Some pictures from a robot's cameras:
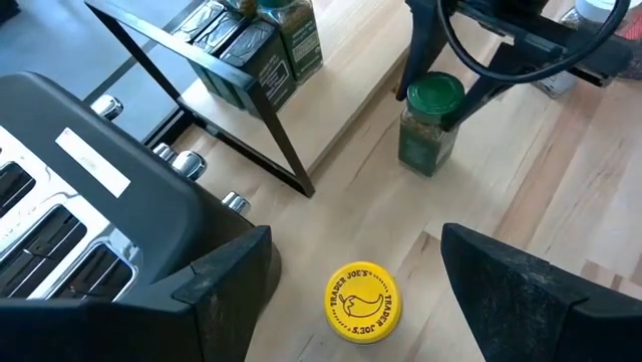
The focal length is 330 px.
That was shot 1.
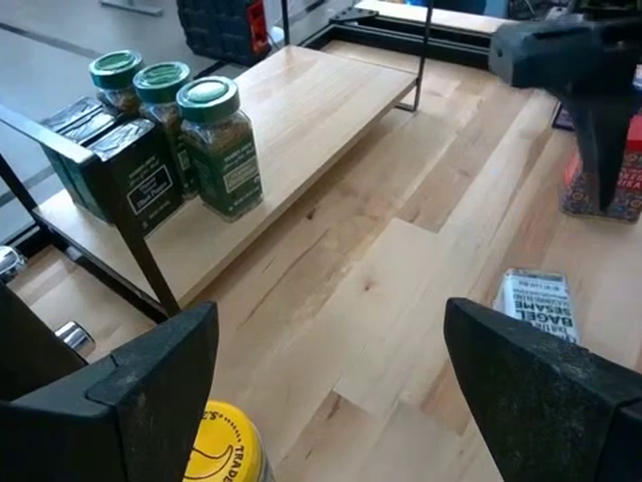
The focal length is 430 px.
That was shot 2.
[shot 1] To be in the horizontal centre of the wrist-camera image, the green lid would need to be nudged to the left.
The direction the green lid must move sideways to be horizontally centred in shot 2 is right.
